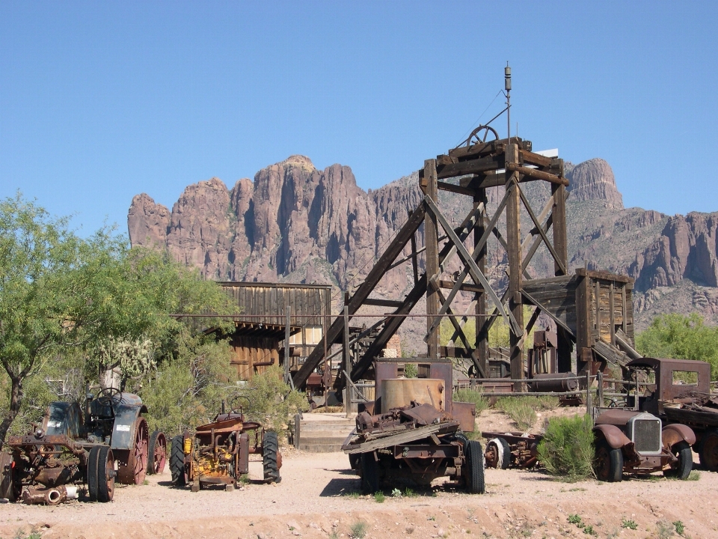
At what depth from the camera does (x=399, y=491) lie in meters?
12.6

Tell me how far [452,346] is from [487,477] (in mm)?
10192

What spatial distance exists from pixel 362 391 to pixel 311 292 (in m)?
17.7

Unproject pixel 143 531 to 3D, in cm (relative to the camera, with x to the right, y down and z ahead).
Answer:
(-263, 319, 1038)

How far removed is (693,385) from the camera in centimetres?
1672

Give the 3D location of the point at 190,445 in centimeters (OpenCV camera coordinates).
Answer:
(-268, 280, 1349)

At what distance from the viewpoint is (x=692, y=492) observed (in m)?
13.0

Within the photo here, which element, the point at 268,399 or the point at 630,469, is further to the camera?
the point at 268,399

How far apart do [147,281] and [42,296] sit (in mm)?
5744

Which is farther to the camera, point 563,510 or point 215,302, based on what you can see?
point 215,302

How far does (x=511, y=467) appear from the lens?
1578 centimetres

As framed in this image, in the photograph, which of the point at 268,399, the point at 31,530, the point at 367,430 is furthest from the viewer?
the point at 268,399

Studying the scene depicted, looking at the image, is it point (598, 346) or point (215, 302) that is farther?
point (215, 302)

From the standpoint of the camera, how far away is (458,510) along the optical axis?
11.4m

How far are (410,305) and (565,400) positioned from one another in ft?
21.3

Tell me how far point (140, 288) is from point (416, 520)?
7.87 m

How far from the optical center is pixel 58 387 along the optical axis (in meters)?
19.9

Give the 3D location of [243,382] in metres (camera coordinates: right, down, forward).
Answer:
(-3.25, 3.19, 23.89)

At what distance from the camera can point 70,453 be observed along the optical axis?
1202 centimetres

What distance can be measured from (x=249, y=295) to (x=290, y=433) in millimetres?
21098

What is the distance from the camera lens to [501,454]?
15531mm

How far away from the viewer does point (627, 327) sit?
23062 millimetres

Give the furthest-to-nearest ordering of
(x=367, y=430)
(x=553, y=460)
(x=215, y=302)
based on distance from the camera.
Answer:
(x=215, y=302), (x=553, y=460), (x=367, y=430)
